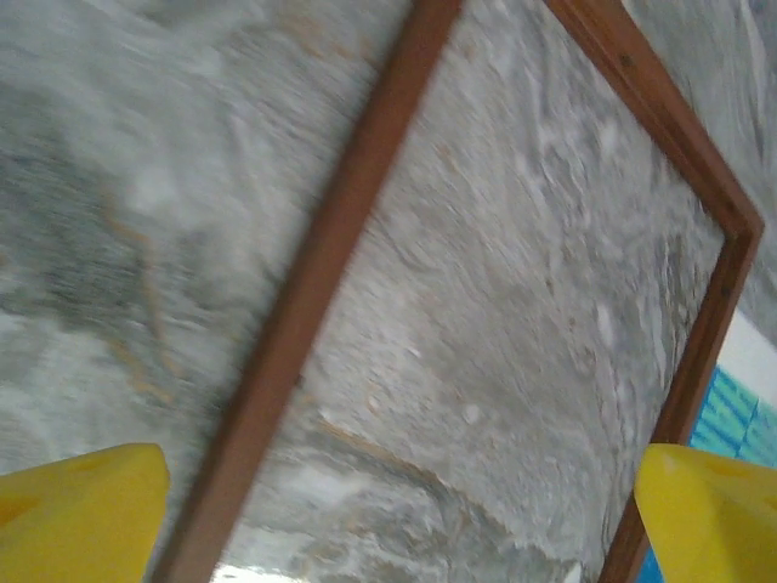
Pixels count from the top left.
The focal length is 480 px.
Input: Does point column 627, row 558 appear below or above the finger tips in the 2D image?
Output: below
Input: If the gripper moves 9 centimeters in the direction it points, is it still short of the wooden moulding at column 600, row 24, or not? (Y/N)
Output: Y
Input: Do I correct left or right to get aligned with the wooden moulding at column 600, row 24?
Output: right
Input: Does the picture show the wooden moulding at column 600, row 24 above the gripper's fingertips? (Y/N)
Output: Y
